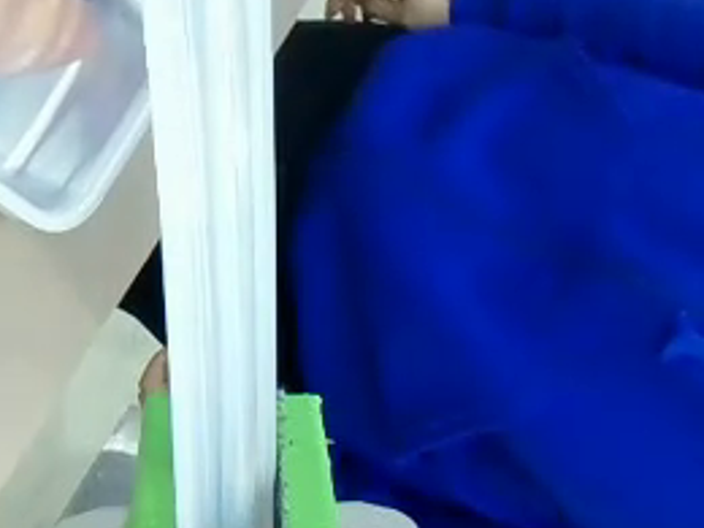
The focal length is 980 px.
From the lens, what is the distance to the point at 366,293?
66.7 centimetres

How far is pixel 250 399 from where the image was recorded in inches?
4.49

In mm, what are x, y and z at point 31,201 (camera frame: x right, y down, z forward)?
(-162, -30, 478)

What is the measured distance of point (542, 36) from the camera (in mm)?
746

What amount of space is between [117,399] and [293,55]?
1.25 metres

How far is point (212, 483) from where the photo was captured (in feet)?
0.38

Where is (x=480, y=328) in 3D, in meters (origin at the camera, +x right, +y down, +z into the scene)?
(0.079, 0.040, 0.601)

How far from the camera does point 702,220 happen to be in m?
0.57

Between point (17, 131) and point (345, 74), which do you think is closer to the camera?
point (17, 131)

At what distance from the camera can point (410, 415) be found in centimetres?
62.7

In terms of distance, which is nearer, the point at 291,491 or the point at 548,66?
the point at 291,491

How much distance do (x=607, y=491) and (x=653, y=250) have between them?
0.14 m

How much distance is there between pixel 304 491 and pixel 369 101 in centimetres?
61.2

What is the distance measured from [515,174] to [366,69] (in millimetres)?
174

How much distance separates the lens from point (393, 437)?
2.087ft

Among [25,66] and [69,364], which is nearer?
[25,66]

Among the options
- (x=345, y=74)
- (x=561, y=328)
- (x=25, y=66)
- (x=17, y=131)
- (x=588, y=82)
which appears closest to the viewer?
(x=25, y=66)

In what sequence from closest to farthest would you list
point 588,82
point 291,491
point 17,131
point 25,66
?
point 291,491 < point 25,66 < point 17,131 < point 588,82

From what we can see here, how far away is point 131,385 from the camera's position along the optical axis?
192.1 cm

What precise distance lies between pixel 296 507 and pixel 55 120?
43.3 centimetres

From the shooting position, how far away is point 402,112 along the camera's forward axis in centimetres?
70.1

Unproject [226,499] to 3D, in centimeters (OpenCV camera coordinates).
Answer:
(-1.4, 2.9, 11.6)

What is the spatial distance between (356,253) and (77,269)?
19.6 cm
